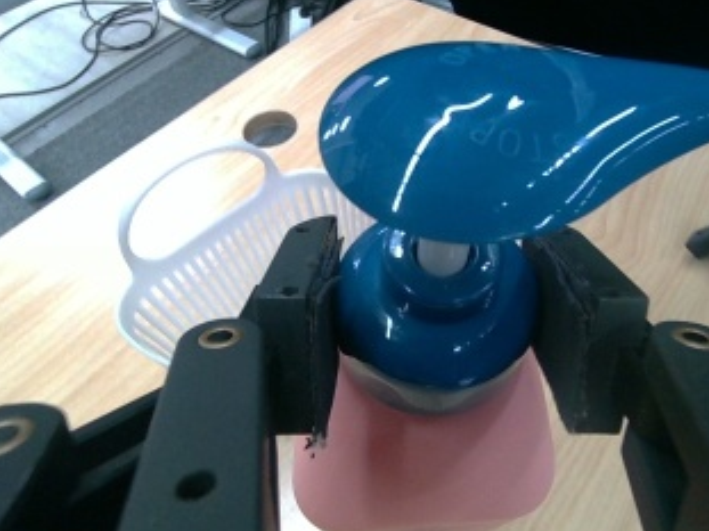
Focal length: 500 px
Prompt: What distance separates the white slotted plastic basket @ (219, 258) from the camera in cm? Round it. Digits only.
Response: 28

Prompt: Which object has the greater depth, the spot at pixel (233, 115) or the spot at pixel (149, 67)?
Response: spot at pixel (149, 67)

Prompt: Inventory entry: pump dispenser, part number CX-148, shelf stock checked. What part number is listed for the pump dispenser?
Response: CX-148

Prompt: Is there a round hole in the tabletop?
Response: Yes, there is.

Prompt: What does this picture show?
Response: It shows a black gripper around the neck of a pink bottle with a blue pump, with a white slotted basket behind it on a wooden table.

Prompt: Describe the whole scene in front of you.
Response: My black gripper jaws are on either side of the blue collar of a pink bottle with a glossy blue pump top. Behind it, a white slotted basket with a handle sits on a light wood tabletop with a round hole in it. Past the table edge, there is a grey floor with dark cables and pale metal legs.

